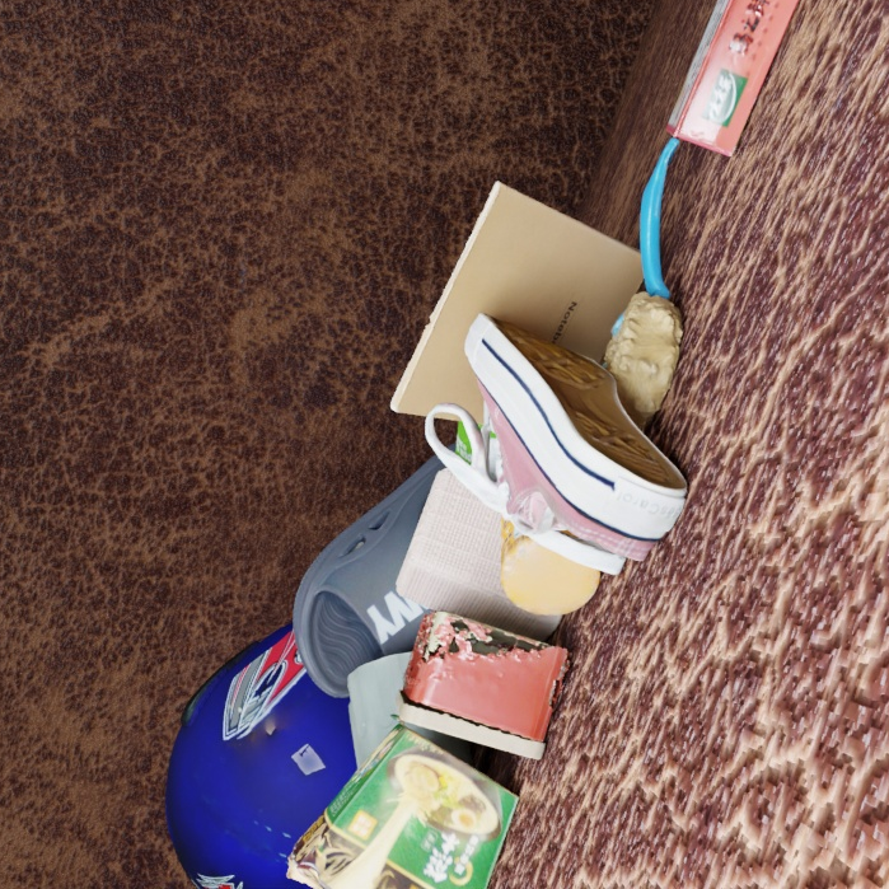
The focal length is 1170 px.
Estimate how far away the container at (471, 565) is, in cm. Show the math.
Edges: (403, 561), (561, 619)
Real size across the view ≈ 11.8 cm
Size in pixels = √((561 - 403)² + (619 - 561)²) = 168 px
Distance from the camera = focal length · real size / size in pixels = 1170 · 11.8 / 168 = 82.2 cm
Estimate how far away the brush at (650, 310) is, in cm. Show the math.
Edges: (680, 140), (621, 399)
Real size across the view ≈ 17.3 cm
Size in pixels = √((680 - 621)² + (399 - 140)²) = 266 px
Distance from the camera = focal length · real size / size in pixels = 1170 · 17.3 / 266 = 76.1 cm
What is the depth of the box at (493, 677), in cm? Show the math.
Edges: (408, 663), (553, 705)
Real size across the view ≈ 9.4 cm
Size in pixels = √((553 - 408)² + (705 - 663)²) = 151 px
Distance from the camera = focal length · real size / size in pixels = 1170 · 9.4 / 151 = 72.8 cm
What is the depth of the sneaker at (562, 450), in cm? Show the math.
Edges: (479, 315), (643, 558)
Real size across the view ≈ 15.7 cm
Size in pixels = √((643 - 479)² + (558 - 315)²) = 293 px
Distance from the camera = focal length · real size / size in pixels = 1170 · 15.7 / 293 = 62.7 cm
